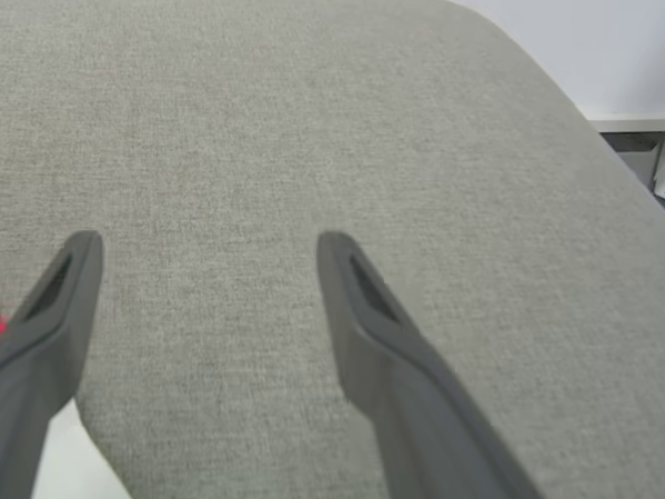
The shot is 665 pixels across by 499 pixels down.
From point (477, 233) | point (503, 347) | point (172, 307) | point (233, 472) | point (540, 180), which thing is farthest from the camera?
point (540, 180)

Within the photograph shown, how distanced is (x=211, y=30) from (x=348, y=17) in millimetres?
94

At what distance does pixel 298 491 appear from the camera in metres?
0.159

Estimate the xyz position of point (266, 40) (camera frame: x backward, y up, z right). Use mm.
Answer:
(-303, 120, -36)

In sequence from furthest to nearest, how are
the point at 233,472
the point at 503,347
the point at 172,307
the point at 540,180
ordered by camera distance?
the point at 540,180 → the point at 503,347 → the point at 172,307 → the point at 233,472

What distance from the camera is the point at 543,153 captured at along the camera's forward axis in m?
0.295

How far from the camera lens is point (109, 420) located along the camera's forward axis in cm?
15.2

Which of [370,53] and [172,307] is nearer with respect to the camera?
[172,307]

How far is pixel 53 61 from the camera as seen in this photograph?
0.805 ft

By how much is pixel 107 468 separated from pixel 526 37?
2.348 ft

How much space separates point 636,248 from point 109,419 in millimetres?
233

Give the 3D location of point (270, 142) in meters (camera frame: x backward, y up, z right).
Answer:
(-0.243, 0.049, -0.028)

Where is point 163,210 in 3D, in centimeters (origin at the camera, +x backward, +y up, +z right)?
(-20.2, 1.5, -6.5)

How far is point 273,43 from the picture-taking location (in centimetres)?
30.2

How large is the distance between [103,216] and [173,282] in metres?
0.040

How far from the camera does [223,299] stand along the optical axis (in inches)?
7.37

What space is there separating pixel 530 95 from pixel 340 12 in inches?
4.87

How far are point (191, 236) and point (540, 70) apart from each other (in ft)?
0.879

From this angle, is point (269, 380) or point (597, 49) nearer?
point (269, 380)

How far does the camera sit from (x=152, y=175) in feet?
0.696

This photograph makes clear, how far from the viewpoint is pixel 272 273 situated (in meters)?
0.200

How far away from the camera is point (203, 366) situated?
171 millimetres
